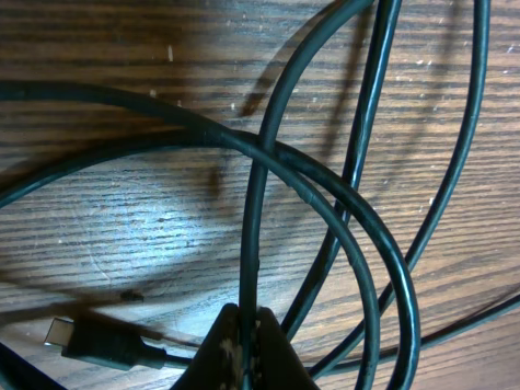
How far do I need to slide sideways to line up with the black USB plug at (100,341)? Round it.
Best guess: 0.05m left.
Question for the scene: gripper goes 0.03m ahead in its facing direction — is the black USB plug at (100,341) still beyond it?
no
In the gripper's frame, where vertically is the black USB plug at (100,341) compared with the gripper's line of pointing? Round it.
Should be 0.02m down.
